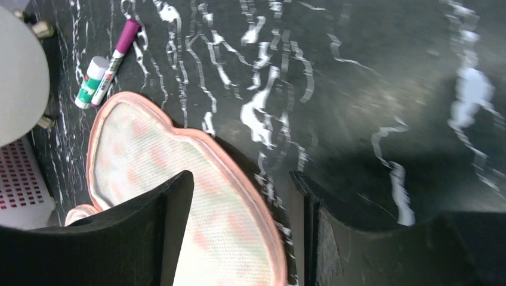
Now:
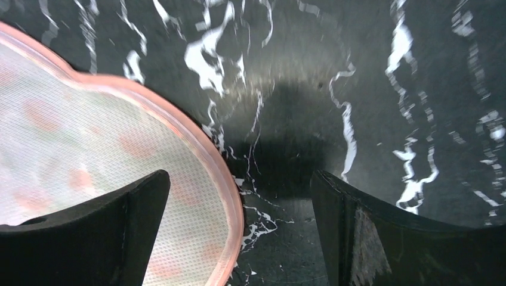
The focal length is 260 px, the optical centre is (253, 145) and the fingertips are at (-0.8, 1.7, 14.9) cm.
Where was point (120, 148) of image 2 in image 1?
[199, 184]
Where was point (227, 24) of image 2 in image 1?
[273, 83]
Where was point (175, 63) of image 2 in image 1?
[234, 120]
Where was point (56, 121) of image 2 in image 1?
[166, 162]
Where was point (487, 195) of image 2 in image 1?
out of view
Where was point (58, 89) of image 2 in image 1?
[167, 139]
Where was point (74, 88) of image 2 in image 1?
[174, 139]
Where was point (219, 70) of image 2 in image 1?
[267, 126]
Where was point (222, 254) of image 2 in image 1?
out of view
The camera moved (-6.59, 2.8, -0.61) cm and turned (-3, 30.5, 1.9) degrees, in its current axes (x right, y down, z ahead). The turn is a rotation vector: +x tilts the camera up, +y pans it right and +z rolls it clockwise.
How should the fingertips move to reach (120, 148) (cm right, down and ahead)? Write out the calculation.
Match in image 1: (199, 184)
Lens distortion: small
Without the rotation = (199, 184) rotated by (3, -30.5, -1.9) degrees = (20, 185)
Shift in x = 20 - 120 = -100 px
Pixels from centre = 20 - 253 = -233 px
Depth = (focal length * move right - pixels from centre * move ahead) / shift = (260 * (-6.59) - (-233) * (-0.61)) / (-100) = (-1713.4 - 142.13) / (-100) = -1855.53 / (-100) = 18.6 cm
Right of the camera = (x - centre x) * depth / focal length = (120 - 253) * 18.6 / 260 = -9.5 cm
Down from the camera = (y - centre y) * depth / focal length = (148 - 145) * 18.6 / 260 = 0.2 cm
Offset = (right, down, depth) - fingertips = (-9.5, 0.2, 18.6) - (-0.8, 1.7, 14.9) = (-8.7, -1.5, 3.7) cm
Between the fingers? no
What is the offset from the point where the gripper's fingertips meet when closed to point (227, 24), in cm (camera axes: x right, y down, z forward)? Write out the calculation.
Match in image 1: (273, 83)
Lens distortion: small
Without the rotation = (273, 83) rotated by (3, -30.5, -1.9) degrees = (122, 62)
Shift in x = 122 - 227 = -105 px
Pixels from centre = 122 - 253 = -131 px
Depth = (focal length * move right - pixels from centre * move ahead) / shift = (260 * (-6.59) - (-131) * (-0.61)) / (-105) = (-1713.4 - 79.91) / (-105) = -1793.31 / (-105) = 17.1 cm
Right of the camera = (x - centre x) * depth / focal length = (227 - 253) * 17.1 / 260 = -1.7 cm
Down from the camera = (y - centre y) * depth / focal length = (24 - 145) * 17.1 / 260 = -8.0 cm
Offset = (right, down, depth) - fingertips = (-1.7, -8.0, 17.1) - (-0.8, 1.7, 14.9) = (-0.9, -9.7, 2.2) cm
Between the fingers? no
